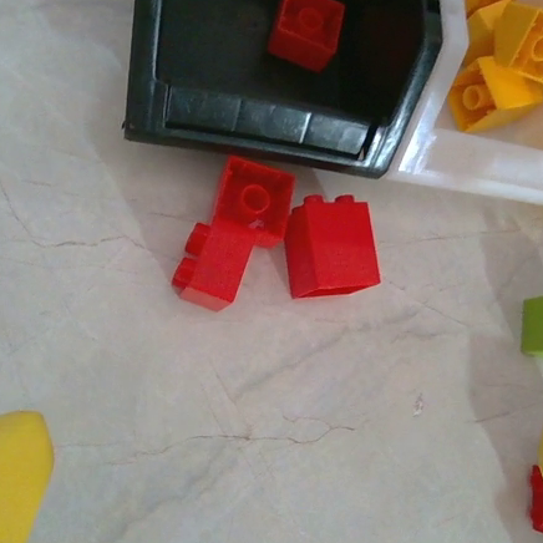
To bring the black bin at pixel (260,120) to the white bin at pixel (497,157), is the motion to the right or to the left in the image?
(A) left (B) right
B
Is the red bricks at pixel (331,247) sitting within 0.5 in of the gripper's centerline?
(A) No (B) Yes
A
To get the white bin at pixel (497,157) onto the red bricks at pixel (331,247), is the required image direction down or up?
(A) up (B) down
B
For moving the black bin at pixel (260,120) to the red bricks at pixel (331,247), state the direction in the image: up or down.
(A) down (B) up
A
